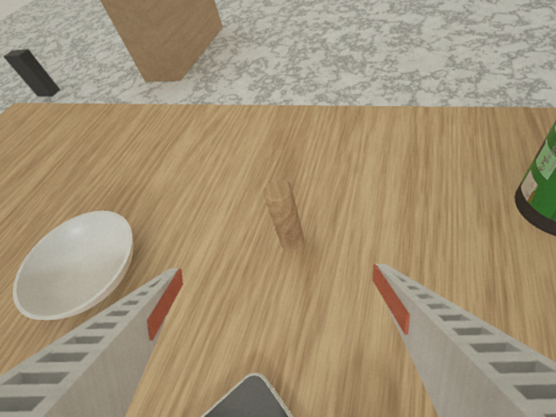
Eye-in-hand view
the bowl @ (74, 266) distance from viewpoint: 31 cm
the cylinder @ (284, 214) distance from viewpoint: 24 cm
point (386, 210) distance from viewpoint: 29 cm
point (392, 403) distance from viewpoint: 20 cm
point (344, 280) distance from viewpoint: 25 cm
